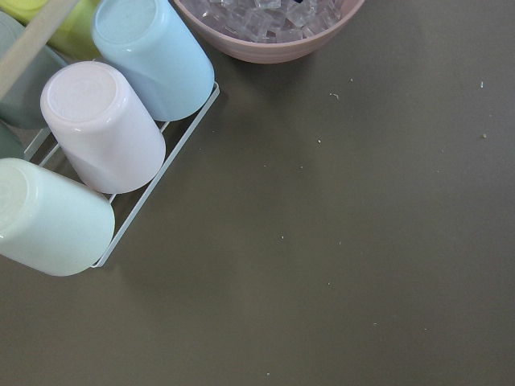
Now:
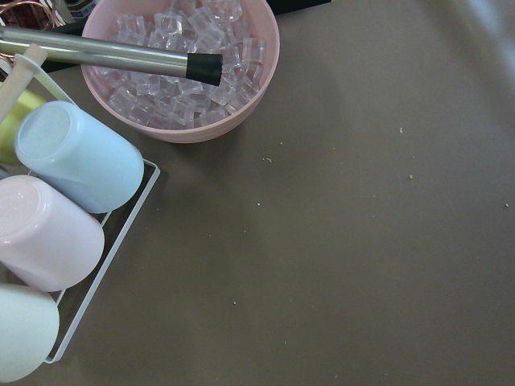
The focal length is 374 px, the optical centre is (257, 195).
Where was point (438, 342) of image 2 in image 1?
[482, 307]
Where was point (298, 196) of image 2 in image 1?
[362, 139]
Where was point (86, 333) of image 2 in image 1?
[130, 244]
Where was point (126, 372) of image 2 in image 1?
[166, 287]
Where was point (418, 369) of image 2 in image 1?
[458, 329]
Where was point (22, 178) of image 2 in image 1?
[98, 64]
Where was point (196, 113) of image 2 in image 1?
[269, 32]
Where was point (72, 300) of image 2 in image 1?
[119, 210]
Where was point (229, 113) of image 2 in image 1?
[305, 37]
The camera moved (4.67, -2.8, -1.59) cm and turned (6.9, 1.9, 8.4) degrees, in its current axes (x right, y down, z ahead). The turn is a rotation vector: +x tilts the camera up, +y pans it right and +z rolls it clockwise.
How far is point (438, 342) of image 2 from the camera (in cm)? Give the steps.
Match in image 1: (482, 307)
Lens distortion: small
Without the rotation = (482, 307) rotated by (-6.9, -1.9, -8.4) degrees = (491, 321)
Disparity in x = 491 - 438 = 53 px
Pixels from centre = 491 - 257 = 234 px
Depth = (focal length * move right - pixels from centre * move ahead) / disparity = (374 * 4.67 - 234 * (-1.59)) / 53 = (1746.58 - (-372.06)) / 53 = 2118.64 / 53 = 40.0 cm
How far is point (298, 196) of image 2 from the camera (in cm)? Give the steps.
Match in image 1: (362, 139)
Lens distortion: small
Without the rotation = (362, 139) rotated by (-6.9, -1.9, -8.4) degrees = (342, 171)
Disparity in x = 342 - 298 = 44 px
Pixels from centre = 342 - 257 = 85 px
Depth = (focal length * move right - pixels from centre * move ahead) / disparity = (374 * 4.67 - 85 * (-1.59)) / 44 = (1746.58 - (-135.15)) / 44 = 1881.73 / 44 = 42.8 cm
